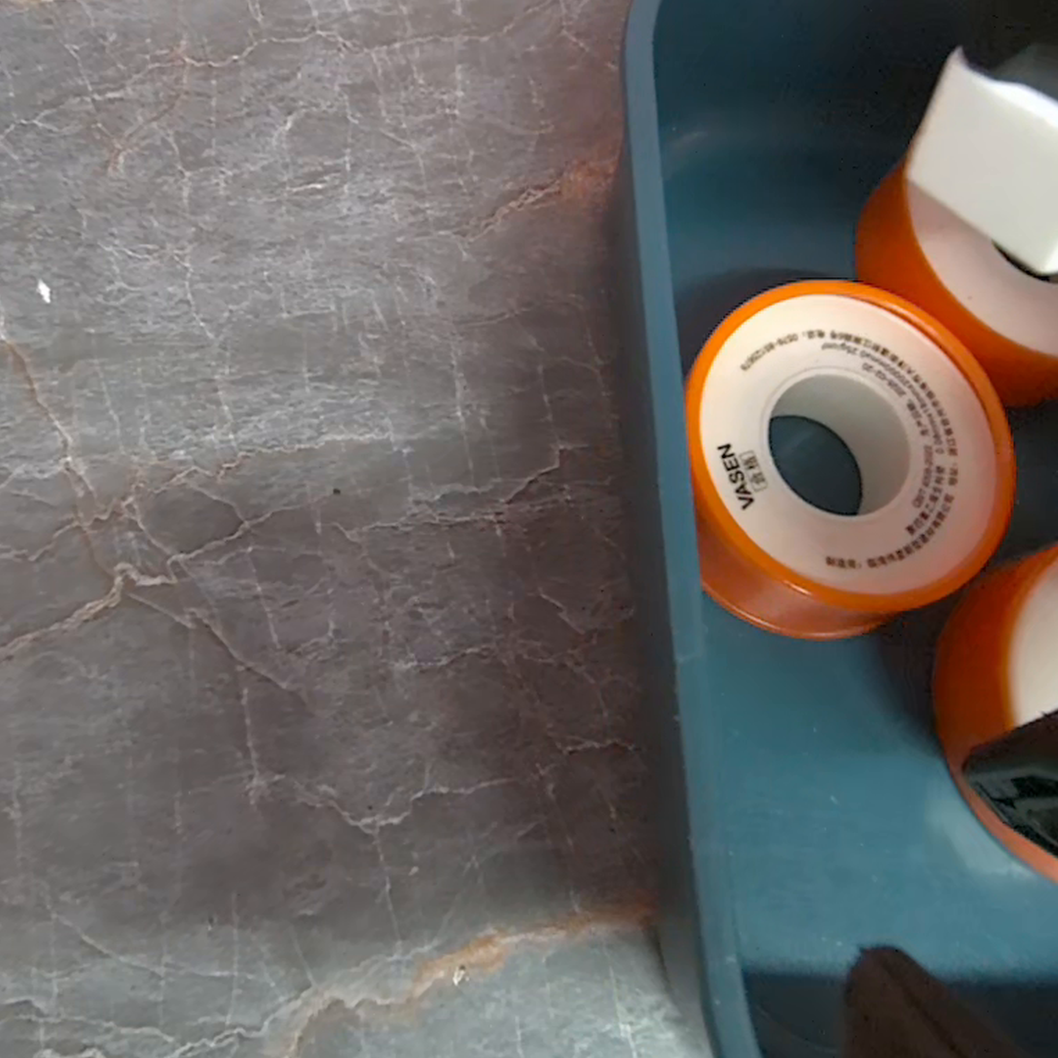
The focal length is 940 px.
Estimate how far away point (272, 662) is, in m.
0.21
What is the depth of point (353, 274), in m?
0.24
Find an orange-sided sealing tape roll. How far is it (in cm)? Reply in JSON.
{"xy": [835, 353], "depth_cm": 20.6}
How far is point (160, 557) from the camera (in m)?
0.22
